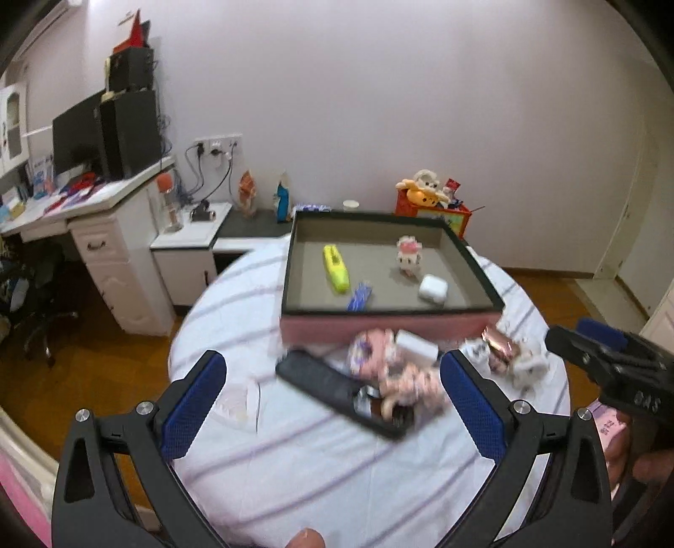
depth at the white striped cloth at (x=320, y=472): 17.8 cm
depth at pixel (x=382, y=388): 22.4 cm
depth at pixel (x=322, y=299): 34.6 cm
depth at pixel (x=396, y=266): 41.7 cm
